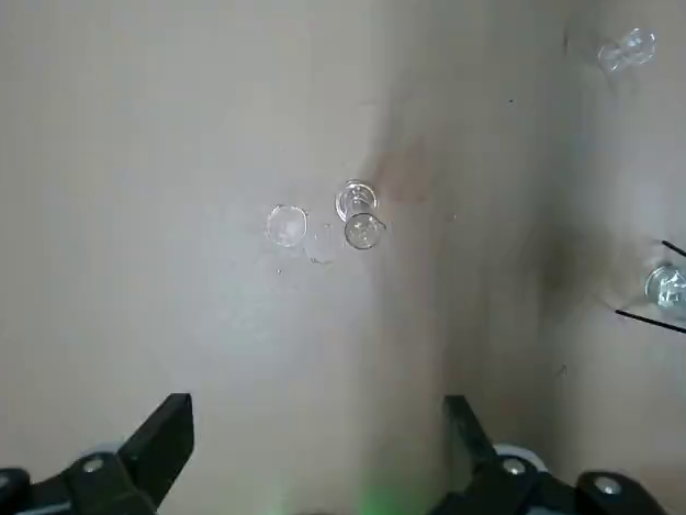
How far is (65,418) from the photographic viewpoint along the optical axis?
647 millimetres

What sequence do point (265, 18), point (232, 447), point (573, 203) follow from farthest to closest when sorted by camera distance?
point (232, 447), point (573, 203), point (265, 18)

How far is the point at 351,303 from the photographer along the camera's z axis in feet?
2.00

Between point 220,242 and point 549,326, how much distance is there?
1.603 ft

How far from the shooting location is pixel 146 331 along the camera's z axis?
2.021 ft

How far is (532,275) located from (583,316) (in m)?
0.10

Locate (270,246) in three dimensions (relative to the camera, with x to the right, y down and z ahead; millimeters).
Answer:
(-100, -15, 590)

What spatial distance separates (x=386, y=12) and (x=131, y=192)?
40.4cm

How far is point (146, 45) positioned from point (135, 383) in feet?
1.55

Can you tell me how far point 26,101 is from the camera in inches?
21.39

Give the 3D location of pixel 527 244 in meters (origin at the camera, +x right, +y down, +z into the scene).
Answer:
(0.257, -0.018, 0.592)

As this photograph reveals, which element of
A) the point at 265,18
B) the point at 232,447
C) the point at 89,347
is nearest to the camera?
the point at 265,18

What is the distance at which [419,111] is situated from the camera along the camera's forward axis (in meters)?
0.55

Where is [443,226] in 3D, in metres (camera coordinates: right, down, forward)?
(0.139, -0.042, 0.585)

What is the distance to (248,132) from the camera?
1.821 ft

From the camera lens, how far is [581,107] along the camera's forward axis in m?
0.55

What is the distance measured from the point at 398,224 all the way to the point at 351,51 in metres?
0.23

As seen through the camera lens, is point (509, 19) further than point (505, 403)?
No

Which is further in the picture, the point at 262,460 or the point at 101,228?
the point at 262,460

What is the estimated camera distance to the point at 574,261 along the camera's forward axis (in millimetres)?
599

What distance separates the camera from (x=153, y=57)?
0.53 meters

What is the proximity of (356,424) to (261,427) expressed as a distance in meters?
0.15

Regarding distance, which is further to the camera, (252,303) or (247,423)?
(247,423)
